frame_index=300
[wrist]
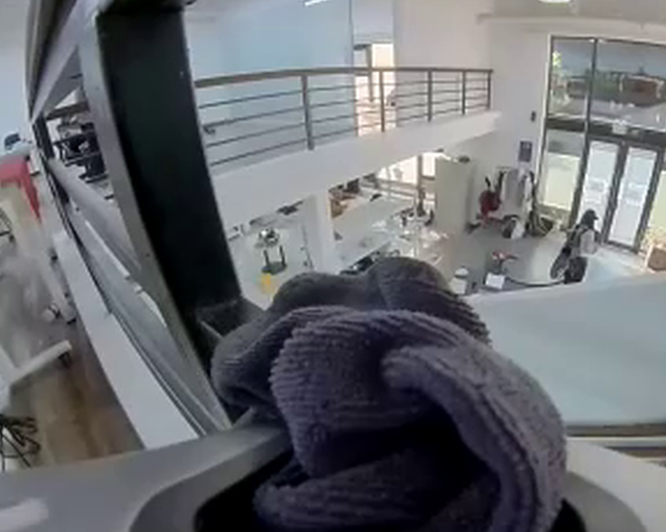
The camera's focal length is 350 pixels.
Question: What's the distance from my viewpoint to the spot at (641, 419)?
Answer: 115 cm from the camera.

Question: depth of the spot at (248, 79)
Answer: Looks like 268 cm.

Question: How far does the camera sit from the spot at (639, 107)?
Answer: 397 cm from the camera.

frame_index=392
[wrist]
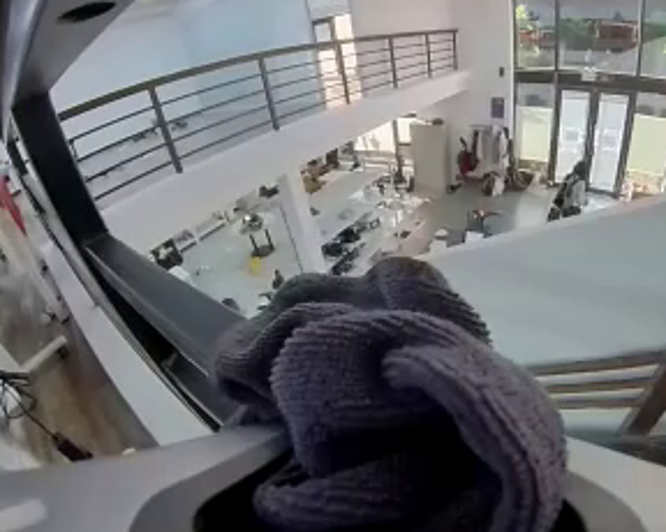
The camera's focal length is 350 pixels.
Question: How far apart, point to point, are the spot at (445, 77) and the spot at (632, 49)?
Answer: 310 cm

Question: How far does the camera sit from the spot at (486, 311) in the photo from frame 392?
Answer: I'd estimate 169 cm.

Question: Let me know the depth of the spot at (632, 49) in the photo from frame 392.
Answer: Around 364 cm.

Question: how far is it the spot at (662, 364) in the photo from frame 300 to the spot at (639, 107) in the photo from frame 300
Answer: My estimate is 545 cm.

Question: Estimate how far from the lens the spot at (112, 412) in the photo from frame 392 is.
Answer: Somewhere near 98 cm.

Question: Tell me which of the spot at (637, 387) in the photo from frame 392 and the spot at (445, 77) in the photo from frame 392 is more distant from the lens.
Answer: The spot at (445, 77) in the photo from frame 392, it's more distant.

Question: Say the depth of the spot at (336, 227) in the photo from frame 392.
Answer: 441 cm.

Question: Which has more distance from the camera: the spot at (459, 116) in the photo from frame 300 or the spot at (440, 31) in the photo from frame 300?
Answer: I think the spot at (459, 116) in the photo from frame 300.

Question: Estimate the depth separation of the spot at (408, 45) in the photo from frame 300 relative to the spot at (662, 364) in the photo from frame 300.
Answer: Roughly 292 cm.

